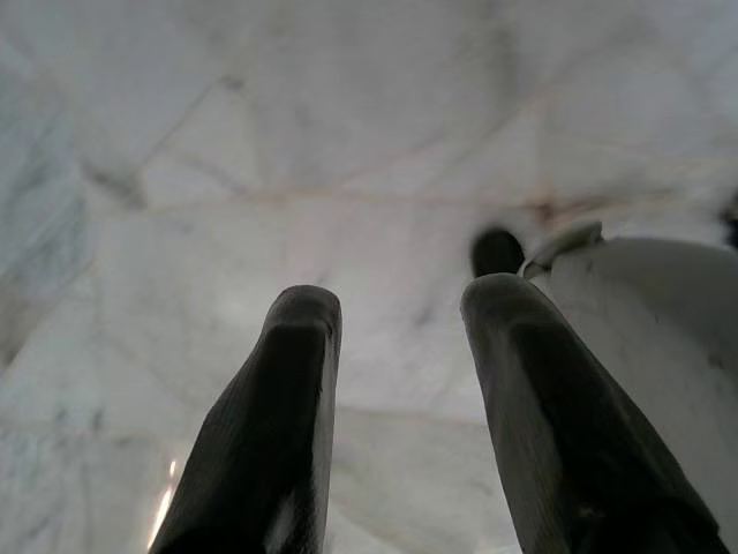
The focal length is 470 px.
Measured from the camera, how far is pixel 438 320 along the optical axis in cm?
64.3

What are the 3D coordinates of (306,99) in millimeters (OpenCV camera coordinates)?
(-87, -234, 612)

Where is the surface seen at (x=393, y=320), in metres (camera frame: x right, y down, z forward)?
(0.030, 0.058, 0.653)

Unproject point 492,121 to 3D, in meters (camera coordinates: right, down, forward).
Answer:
(0.151, -0.196, 0.584)

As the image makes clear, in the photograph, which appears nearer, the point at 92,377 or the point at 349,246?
the point at 349,246

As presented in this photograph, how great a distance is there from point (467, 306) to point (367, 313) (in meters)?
0.557

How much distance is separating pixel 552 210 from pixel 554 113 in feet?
0.388

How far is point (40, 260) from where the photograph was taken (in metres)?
0.773

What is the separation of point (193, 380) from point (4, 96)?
57.7cm

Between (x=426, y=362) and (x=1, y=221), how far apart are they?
73.5 centimetres

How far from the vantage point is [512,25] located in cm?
56.1

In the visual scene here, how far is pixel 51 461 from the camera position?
0.838 meters

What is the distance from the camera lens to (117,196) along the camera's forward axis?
27.73 inches

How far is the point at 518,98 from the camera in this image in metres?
0.575

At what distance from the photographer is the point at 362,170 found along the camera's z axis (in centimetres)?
61.8

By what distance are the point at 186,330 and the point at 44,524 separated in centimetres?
51.2

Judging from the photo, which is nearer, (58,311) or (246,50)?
(246,50)

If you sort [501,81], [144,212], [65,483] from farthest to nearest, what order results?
[65,483] > [144,212] > [501,81]

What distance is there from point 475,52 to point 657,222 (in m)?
0.307

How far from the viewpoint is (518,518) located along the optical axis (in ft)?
0.308

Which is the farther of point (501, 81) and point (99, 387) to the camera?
point (99, 387)

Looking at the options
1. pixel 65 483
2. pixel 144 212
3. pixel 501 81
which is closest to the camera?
pixel 501 81

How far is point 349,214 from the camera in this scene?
2.073ft
